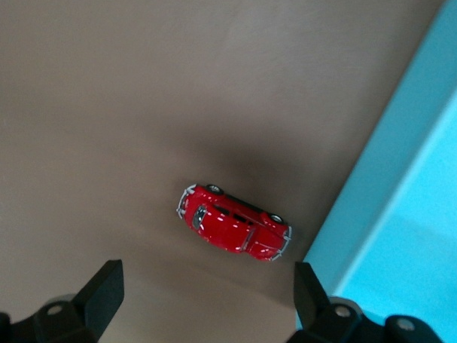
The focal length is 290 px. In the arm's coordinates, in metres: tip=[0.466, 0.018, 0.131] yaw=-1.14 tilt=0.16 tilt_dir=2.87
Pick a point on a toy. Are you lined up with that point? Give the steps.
Toy: at (231, 224)
Where the gripper would land: (232, 190)
Gap right in the image: about 0.002 m
Gap up in the image: about -0.020 m
Image right, in the arm's axes = (cos(yaw), sin(yaw)) = (cos(-1.14), sin(-1.14)) = (0.418, -0.909)
Image up, in the arm's axes = (-sin(yaw), cos(yaw)) = (0.909, 0.418)
Move = gap right * image right + gap up * image up = 0.002 * (0.418, -0.909) + (-0.020) * (0.909, 0.418) = (-0.017, -0.010) m
Target = tip + move = (0.466, 0.018) + (-0.017, -0.010) = (0.449, 0.008) m
Length of the move = sqrt((-0.017)^2 + (-0.010)^2) = 0.01972 m
Lined up (within 0.02 m)? 0.01972 < 0.02, so yes
